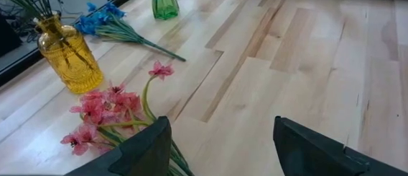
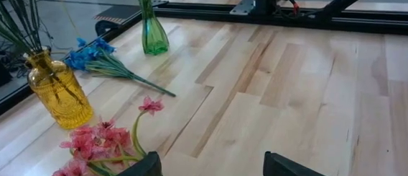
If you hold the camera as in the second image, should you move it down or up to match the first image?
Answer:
down
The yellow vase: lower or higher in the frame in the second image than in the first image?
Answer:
lower
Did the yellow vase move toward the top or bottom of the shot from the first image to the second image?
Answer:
bottom
